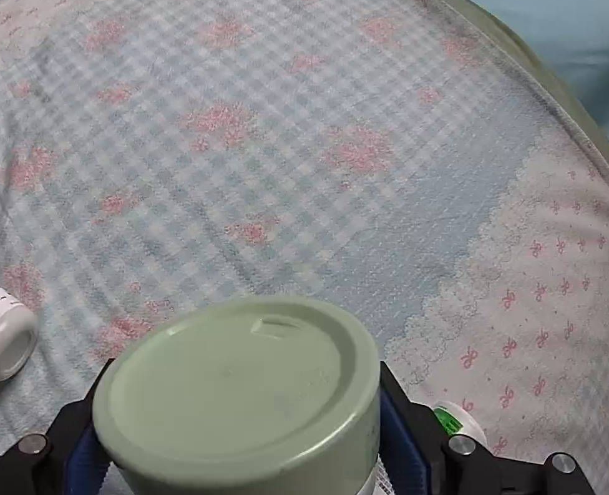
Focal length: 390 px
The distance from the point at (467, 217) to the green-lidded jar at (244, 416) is 27 centimetres.
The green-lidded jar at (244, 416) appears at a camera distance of 7 centimetres.
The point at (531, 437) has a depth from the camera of 24 centimetres.
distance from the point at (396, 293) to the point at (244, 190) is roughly 13 centimetres
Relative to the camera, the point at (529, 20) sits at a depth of 54 centimetres.
